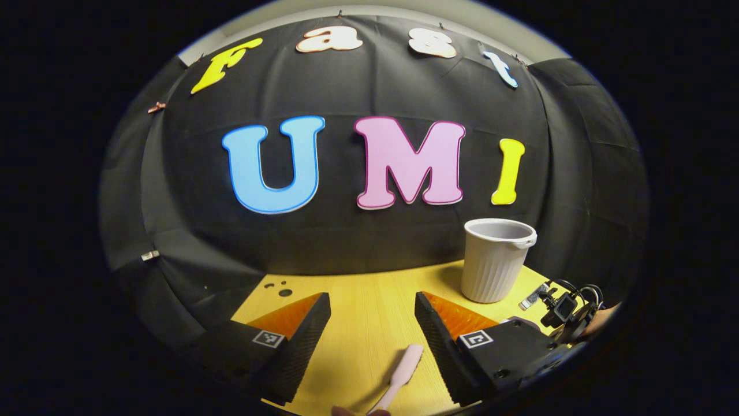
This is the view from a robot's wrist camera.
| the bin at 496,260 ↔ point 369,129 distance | 51.6 centimetres |
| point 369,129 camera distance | 44.8 centimetres |
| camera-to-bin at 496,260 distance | 38.0 centimetres |
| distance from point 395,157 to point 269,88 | 46.1 centimetres |
